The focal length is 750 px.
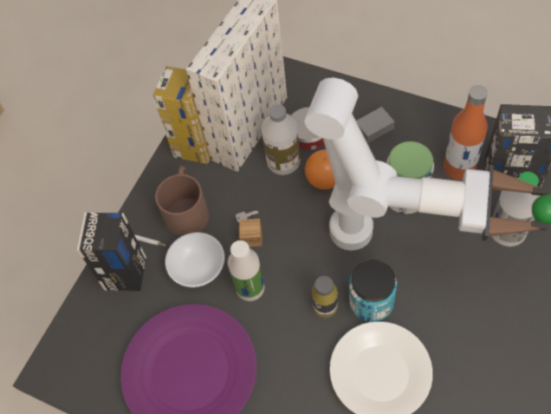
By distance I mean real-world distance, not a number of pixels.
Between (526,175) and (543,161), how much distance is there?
0.429ft

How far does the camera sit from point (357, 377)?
4.095 feet

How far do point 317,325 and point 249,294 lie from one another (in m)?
0.131

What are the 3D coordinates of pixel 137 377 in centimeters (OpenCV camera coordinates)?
(-23.5, 29.0, 126.9)

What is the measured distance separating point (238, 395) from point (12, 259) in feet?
4.614

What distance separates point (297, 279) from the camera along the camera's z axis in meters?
1.346

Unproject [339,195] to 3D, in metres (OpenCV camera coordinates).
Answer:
(0.104, -0.018, 1.218)

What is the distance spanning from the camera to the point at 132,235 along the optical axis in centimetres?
130.3

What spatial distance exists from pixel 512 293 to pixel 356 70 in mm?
1506

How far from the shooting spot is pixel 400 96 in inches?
60.07

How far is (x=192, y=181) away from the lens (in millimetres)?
1375

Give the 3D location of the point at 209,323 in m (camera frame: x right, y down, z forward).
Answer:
(-0.116, 0.203, 1.307)

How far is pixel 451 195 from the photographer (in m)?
1.096

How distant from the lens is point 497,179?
1.116 m

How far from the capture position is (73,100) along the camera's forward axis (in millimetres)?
2698

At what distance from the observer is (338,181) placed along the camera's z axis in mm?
1201

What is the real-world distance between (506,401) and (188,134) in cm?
72.4
